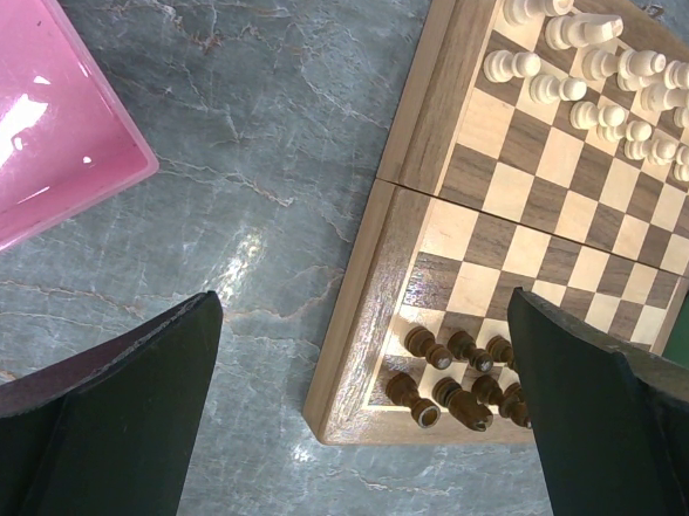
Which side of the fingers is the pink tray @ (5,138) on, and how far over?
a. 13.5cm to the right
b. 13.5cm to the left
b

I want to know how far the pink tray @ (5,138) is from the camera.
a. 56.1cm
b. 32.5cm
c. 18.9cm
c

Work out how far the gripper fingertips are from the chessboard @ (516,205).
a. 25.0cm
b. 11.0cm
c. 37.7cm
d. 16.6cm
d

